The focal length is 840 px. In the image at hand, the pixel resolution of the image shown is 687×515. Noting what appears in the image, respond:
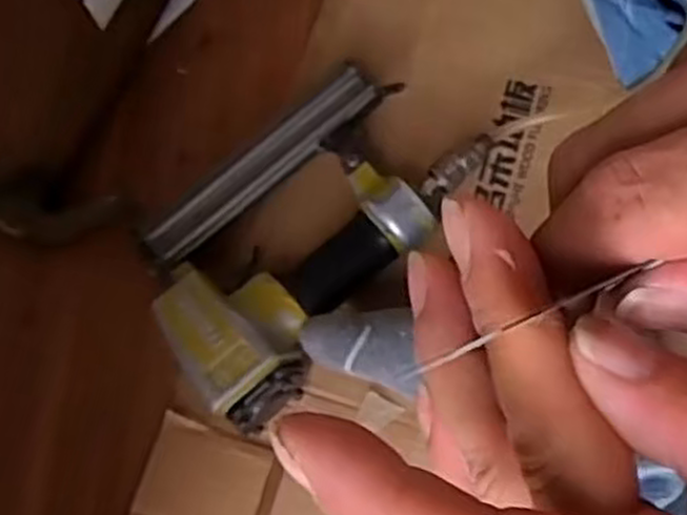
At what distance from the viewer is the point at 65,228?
2.158ft

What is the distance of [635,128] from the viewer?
18.4 cm

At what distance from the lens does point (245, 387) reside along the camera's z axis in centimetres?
54.8

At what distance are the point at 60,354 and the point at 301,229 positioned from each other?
23.0cm

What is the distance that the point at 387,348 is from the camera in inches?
20.49

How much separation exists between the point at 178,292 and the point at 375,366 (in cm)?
14.7

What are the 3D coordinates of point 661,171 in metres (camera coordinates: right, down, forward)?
(0.062, -0.017, 0.162)

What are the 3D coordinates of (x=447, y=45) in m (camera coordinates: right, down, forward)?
(0.082, -0.166, 0.658)

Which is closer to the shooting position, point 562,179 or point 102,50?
point 562,179

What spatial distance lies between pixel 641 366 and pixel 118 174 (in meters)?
0.600

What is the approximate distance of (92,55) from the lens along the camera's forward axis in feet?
2.334

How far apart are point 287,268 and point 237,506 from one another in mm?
169

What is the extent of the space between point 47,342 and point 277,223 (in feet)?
0.721

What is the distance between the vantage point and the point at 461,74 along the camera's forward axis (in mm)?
655

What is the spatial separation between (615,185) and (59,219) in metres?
0.563

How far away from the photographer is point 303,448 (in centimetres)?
15.8

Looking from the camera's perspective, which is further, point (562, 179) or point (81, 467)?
point (81, 467)

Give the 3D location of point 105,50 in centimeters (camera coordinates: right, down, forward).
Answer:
(-19.8, -17.3, 71.2)

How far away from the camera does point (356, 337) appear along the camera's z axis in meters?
0.526

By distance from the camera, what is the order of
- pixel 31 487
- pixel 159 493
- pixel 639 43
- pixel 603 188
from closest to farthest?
pixel 603 188, pixel 639 43, pixel 159 493, pixel 31 487

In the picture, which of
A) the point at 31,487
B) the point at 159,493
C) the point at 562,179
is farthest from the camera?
the point at 31,487

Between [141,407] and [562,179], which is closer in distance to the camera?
[562,179]

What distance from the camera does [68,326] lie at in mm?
689
